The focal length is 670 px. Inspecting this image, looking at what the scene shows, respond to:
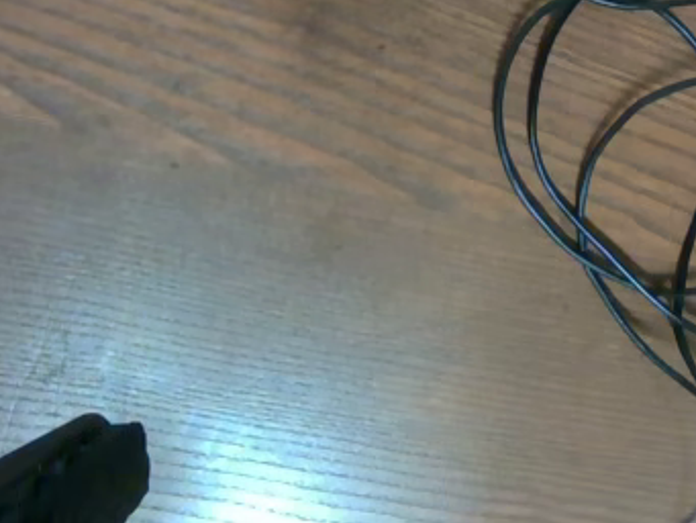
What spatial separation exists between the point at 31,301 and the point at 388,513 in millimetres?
199

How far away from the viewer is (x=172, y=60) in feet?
1.00

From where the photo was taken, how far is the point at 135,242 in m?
0.32

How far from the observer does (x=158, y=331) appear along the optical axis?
323 millimetres

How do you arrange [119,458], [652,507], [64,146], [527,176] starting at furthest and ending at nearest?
[652,507], [527,176], [64,146], [119,458]

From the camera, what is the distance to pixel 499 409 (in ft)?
1.15

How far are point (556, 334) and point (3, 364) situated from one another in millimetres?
264

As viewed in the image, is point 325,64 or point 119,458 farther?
point 325,64

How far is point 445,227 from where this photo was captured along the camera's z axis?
0.33 metres

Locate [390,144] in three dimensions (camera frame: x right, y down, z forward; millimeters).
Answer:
(22, -58, 323)

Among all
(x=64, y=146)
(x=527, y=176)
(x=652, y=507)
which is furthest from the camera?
(x=652, y=507)

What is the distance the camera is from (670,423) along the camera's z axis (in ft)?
1.20

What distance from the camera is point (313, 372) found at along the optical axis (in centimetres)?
33.5

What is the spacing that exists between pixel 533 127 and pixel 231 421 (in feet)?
0.68

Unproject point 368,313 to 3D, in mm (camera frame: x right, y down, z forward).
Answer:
(11, 25, 335)

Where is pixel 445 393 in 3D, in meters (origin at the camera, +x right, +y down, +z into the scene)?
(0.052, 0.068, 0.346)

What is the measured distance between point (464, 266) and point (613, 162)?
99 millimetres

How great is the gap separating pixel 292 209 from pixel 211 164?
4.2cm

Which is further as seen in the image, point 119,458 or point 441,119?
point 441,119

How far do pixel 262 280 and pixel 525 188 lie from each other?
0.459ft

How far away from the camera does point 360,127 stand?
1.050ft

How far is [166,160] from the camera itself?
0.31 metres

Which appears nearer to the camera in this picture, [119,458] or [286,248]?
[119,458]
